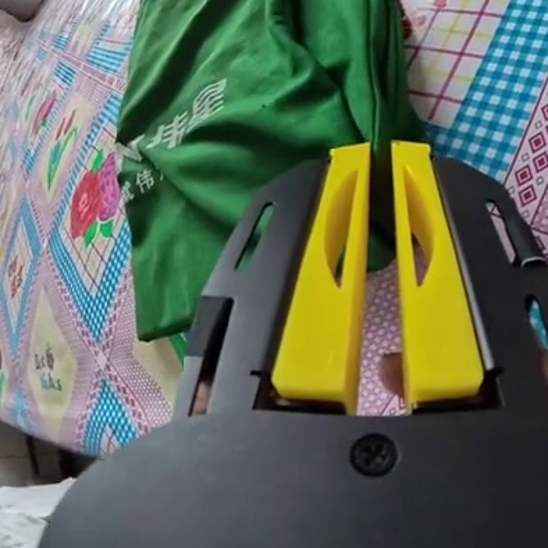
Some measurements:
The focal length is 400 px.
The distance of the surface at (x=344, y=4) from the surface at (x=365, y=27) is about 4.3 cm.
From the viewpoint of this photo, the surface at (x=365, y=27) is 23.3 cm away.
When the surface at (x=141, y=105) and the surface at (x=504, y=74) are compared by camera distance, the farther is the surface at (x=141, y=105).
The 3D distance between the surface at (x=504, y=74) and the surface at (x=41, y=155) comes to 98.4 cm.
The surface at (x=142, y=399) appears at a camera distance of 43.2 cm.
Between the surface at (x=344, y=4) and the surface at (x=95, y=130), the one lying at greater depth is the surface at (x=95, y=130).
The depth of the surface at (x=41, y=155) is 86.3 cm.
Taking depth into account, the surface at (x=95, y=130) and the surface at (x=142, y=399) are 43.8 cm apart.
